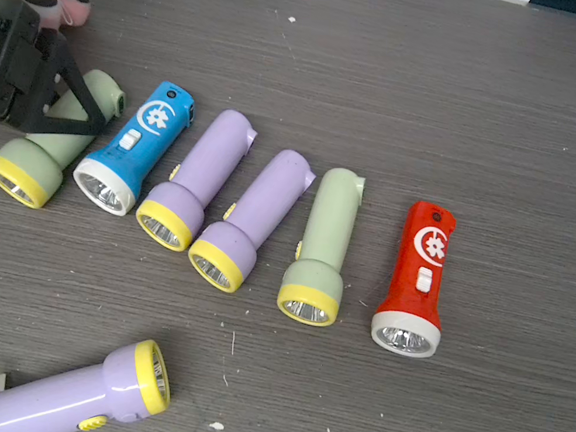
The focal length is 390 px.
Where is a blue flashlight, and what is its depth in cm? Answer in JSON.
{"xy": [135, 148], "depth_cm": 30.9}
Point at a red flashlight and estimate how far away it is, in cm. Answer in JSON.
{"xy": [414, 277], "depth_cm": 28.7}
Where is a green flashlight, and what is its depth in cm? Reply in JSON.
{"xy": [25, 171], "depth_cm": 28.9}
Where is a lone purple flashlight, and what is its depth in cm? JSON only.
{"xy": [62, 399], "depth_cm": 24.5}
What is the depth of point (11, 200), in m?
0.328
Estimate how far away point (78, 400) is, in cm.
24.5
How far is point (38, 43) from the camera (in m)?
0.267
